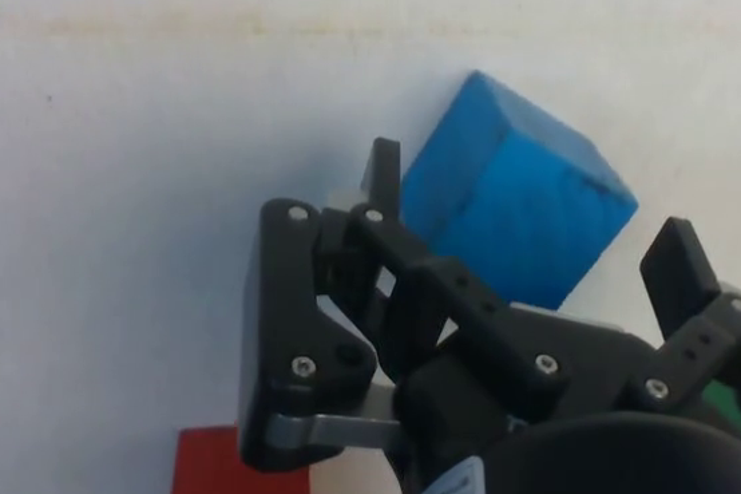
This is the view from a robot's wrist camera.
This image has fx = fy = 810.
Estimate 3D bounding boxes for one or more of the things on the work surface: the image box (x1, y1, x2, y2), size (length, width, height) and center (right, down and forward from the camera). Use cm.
blue cube: [401, 72, 637, 309]; [4.7, 4.5, 5.8]; [4.2, -1.9, 25.1] cm

